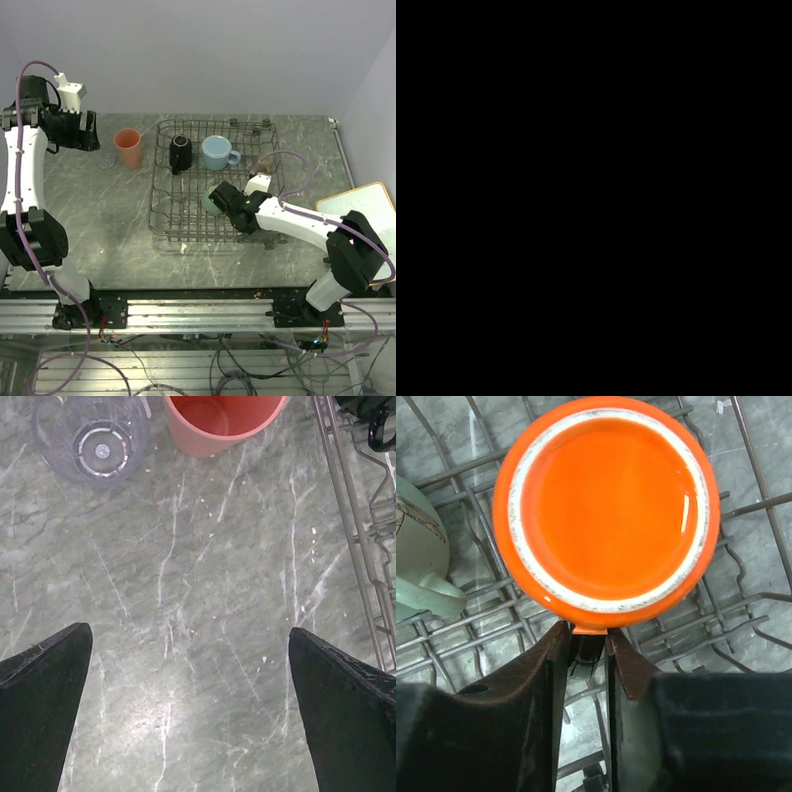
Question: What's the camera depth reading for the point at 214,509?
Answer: 38.5 cm

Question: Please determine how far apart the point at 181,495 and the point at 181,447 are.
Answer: 4.6 cm

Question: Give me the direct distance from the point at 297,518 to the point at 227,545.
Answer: 7.8 cm

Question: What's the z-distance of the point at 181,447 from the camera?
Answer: 35.2 cm

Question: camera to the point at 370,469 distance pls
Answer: 40.1 cm

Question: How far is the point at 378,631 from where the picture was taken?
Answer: 42.9 cm

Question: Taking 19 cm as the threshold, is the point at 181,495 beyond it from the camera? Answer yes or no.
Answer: Yes

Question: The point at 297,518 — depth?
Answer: 39.8 cm

